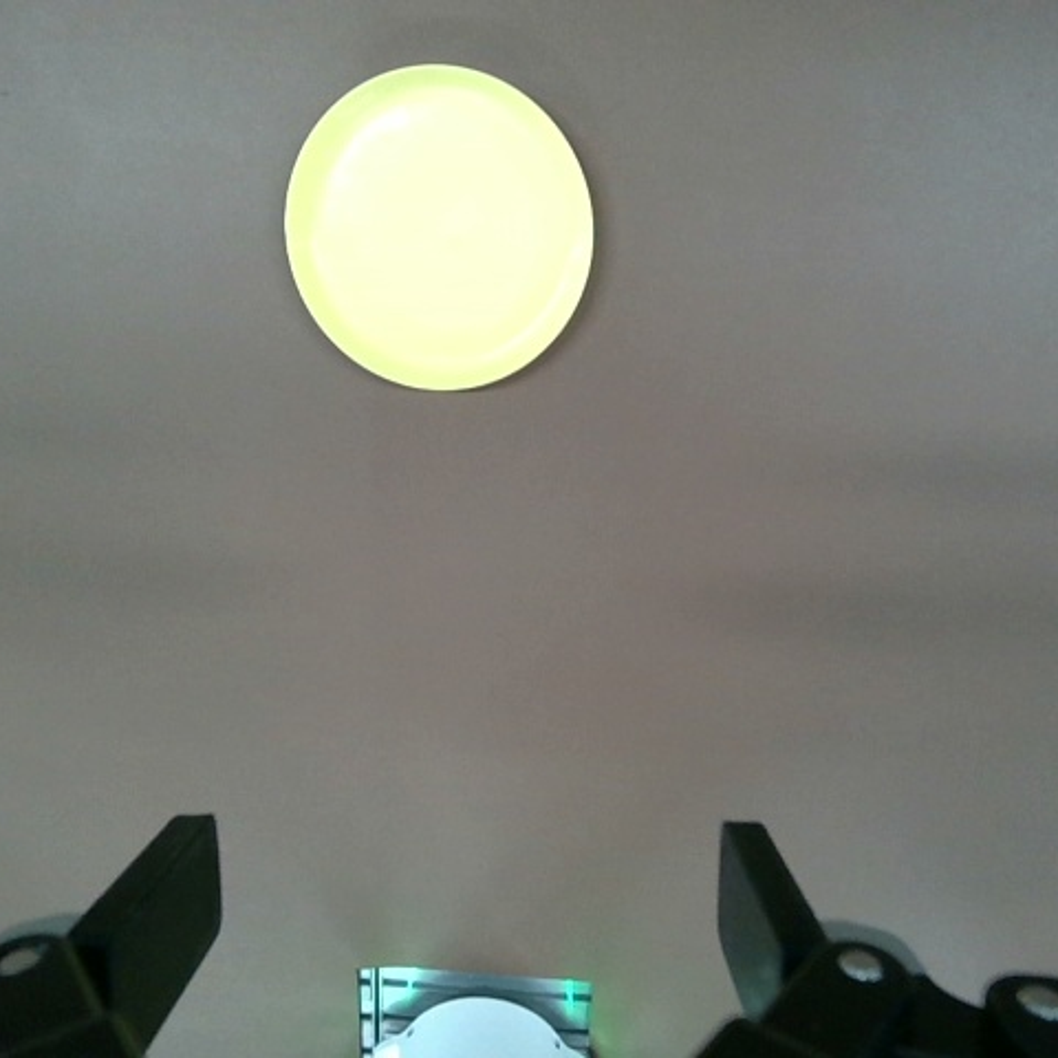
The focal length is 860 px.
### How far away does the yellow plate @ (437, 208) sit from the point where this was shot in inches? Digits only.
20.3

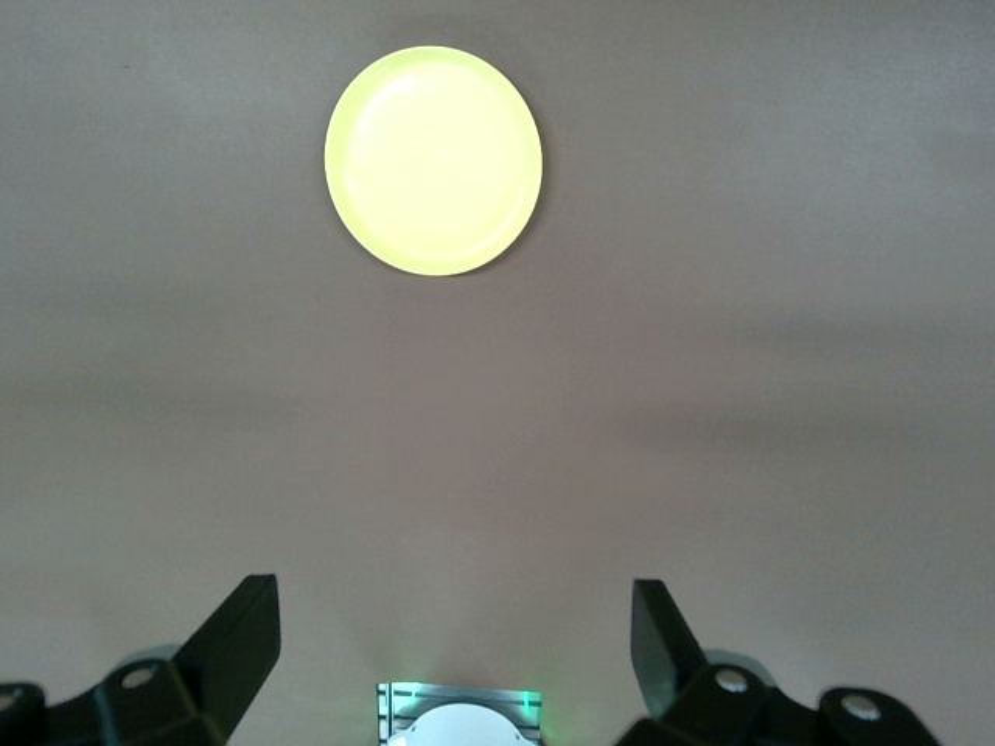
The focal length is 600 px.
### How far away does the yellow plate @ (432, 151) sit from the point where this was shot in inches? Digits only.
20.3

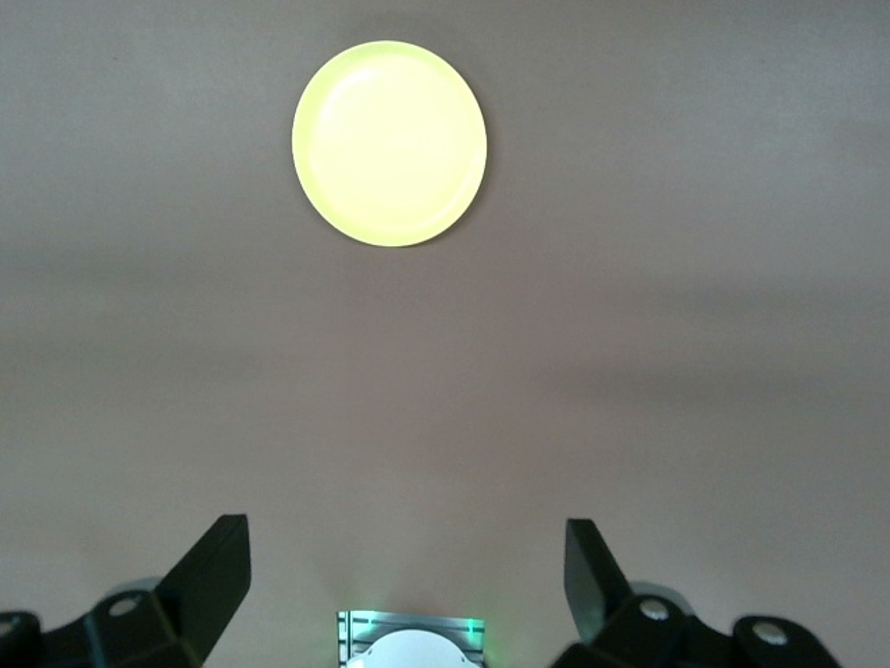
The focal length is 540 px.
### How far away does the yellow plate @ (391, 145) sit from the point where this was shot in inches? Digits only.
20.4

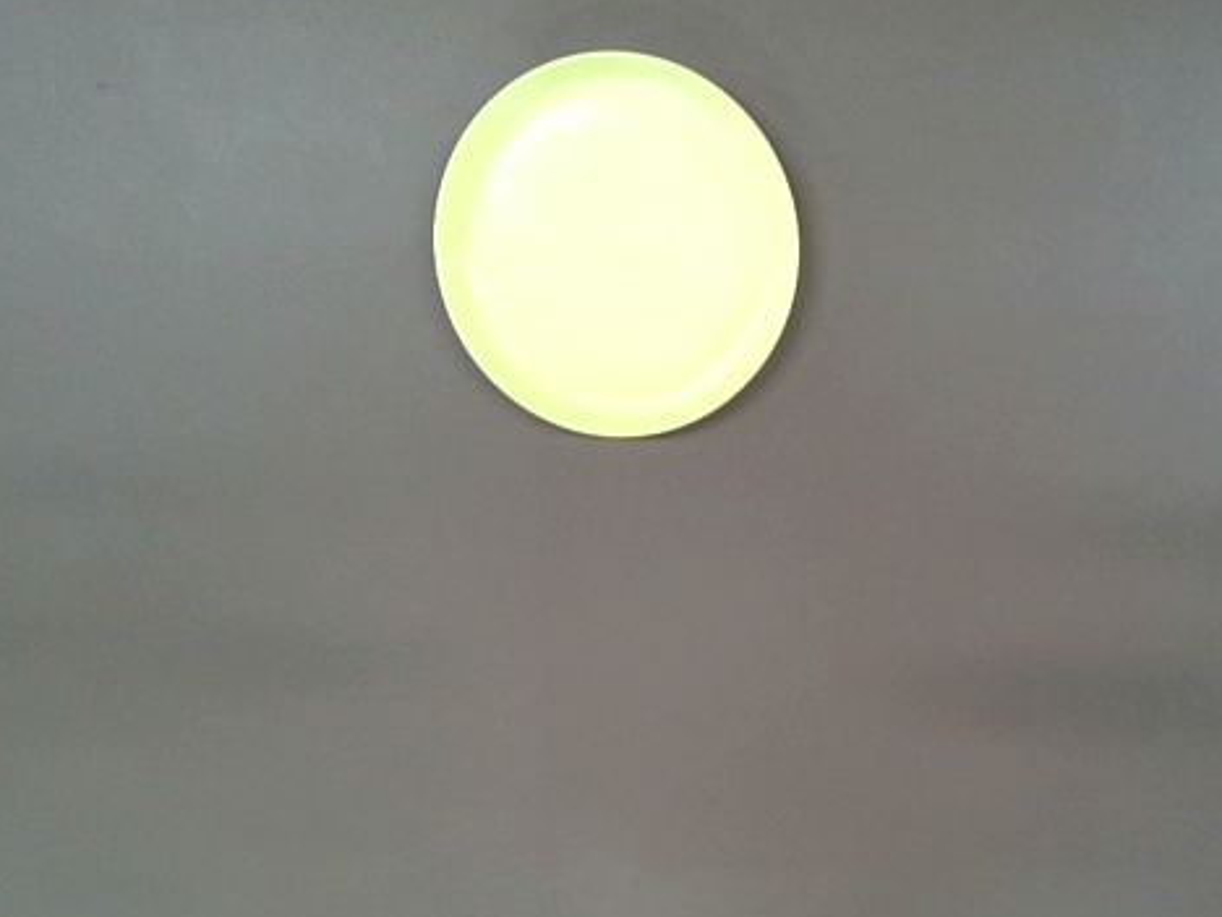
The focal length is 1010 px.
### How far away does the yellow plate @ (614, 223) sit from the point where this was shot in inches? Digits only.
20.3

